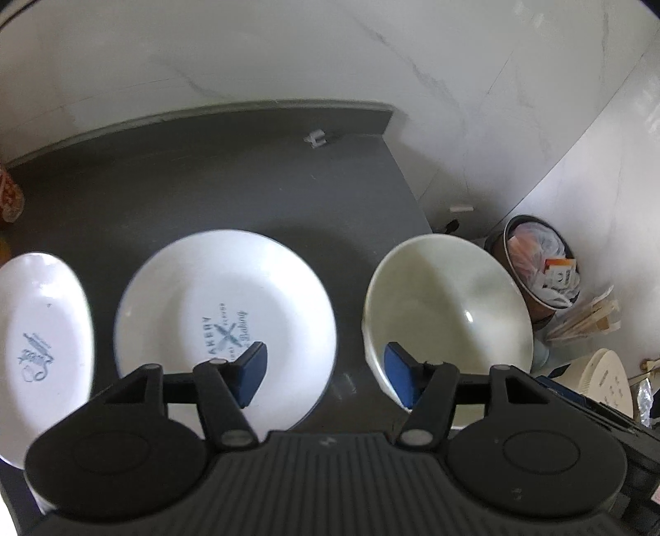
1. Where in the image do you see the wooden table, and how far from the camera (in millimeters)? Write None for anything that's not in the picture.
None
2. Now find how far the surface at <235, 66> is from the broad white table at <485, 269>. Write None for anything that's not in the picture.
None
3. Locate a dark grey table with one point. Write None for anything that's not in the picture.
<206, 185>
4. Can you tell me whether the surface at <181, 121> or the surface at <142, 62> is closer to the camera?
The surface at <142, 62>
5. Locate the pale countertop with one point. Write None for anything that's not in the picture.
None
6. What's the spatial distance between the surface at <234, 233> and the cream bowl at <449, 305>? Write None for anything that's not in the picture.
Approx. 202 millimetres
